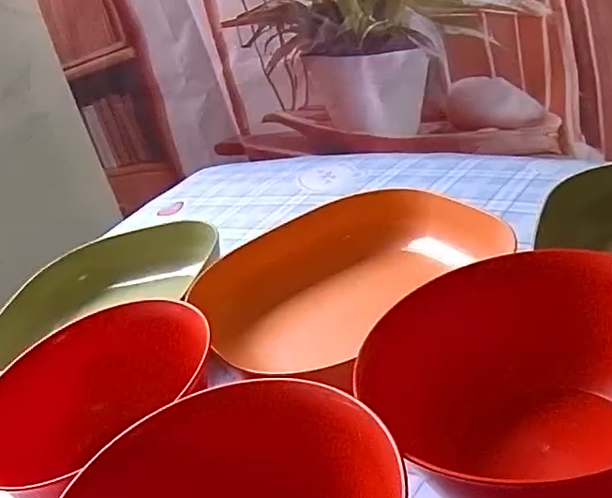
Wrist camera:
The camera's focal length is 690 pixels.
| camera range gap the surface at (176, 155) over the surface at (518, 389) | 66.7 cm. |
| sensor-to-surface at (565, 121) distance | 56.9 cm. |
| camera depth of the surface at (396, 273) | 36.7 cm. |
| the surface at (184, 252) / the surface at (599, 118) distance | 35.5 cm. |
| the surface at (599, 118) z distance from camera | 54.9 cm. |
| the surface at (376, 205) depth (from camera) | 39.5 cm. |
| the surface at (184, 252) depth (from camera) | 44.3 cm. |
